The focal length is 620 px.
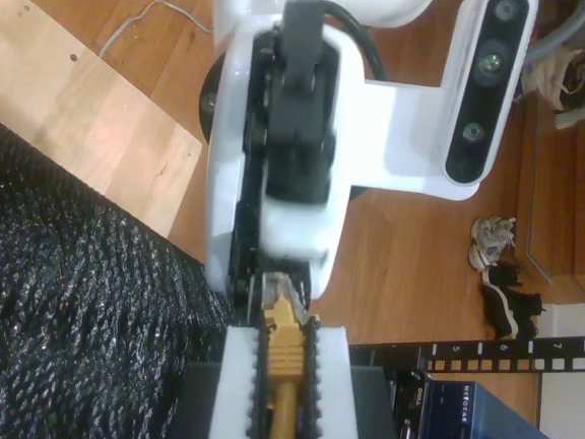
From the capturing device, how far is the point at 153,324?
55.6 centimetres

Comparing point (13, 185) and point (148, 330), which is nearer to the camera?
point (13, 185)

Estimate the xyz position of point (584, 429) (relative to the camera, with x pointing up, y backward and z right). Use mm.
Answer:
(-1218, -3641, 1696)

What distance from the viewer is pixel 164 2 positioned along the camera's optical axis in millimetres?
2042

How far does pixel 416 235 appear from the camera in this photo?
3.235m

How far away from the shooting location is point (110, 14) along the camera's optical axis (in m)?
1.879

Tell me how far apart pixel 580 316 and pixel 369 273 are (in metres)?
2.010

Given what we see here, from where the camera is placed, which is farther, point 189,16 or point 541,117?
point 541,117

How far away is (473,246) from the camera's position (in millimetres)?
3826

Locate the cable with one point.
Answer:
(282, 404)

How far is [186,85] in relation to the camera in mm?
2076

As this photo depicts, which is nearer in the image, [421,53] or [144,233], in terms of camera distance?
[144,233]

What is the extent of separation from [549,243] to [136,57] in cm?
305.9

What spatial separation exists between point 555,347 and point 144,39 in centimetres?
174.6

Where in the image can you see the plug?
[284,294]

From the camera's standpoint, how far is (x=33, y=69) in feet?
2.043

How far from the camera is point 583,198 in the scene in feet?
13.395

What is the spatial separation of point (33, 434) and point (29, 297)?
4.00 inches

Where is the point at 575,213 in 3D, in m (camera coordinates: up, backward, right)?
(0.038, -4.103, 1.861)
